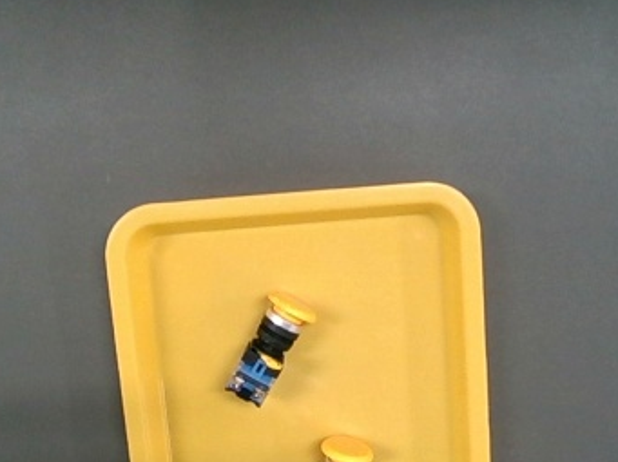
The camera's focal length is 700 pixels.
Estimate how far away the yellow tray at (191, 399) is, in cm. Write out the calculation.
Actual size ~ 26.7 cm
Opposite edges: (125, 425), (488, 398)
Apparent size = sqrt((488 - 125)**2 + (425 - 398)**2) = 364 px
Distance = focal length * actual size / apparent size = 700 * 26.7 / 364 = 51.3 cm
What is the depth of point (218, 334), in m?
0.532
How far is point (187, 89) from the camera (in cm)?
51.1
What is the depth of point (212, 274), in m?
0.526
